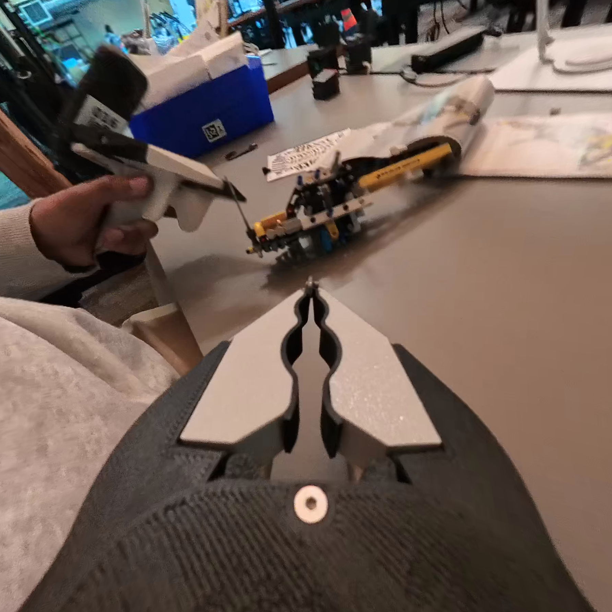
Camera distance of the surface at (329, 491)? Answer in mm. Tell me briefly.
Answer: Depth: 51 millimeters.
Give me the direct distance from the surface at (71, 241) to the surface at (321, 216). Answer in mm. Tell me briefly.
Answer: They're about 232 millimeters apart.
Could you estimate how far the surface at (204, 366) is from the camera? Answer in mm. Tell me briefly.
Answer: Estimated at 85 millimeters.
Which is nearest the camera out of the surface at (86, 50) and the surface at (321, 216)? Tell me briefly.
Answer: It's the surface at (321, 216).
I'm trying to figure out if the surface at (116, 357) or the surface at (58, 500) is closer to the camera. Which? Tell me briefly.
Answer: The surface at (58, 500) is closer.
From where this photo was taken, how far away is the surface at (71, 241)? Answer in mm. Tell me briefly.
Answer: Its depth is about 262 millimeters.
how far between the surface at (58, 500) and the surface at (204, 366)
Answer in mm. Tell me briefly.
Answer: About 118 millimeters, straight-line.
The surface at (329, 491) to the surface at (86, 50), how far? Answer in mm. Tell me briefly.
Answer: It's about 6537 millimeters.
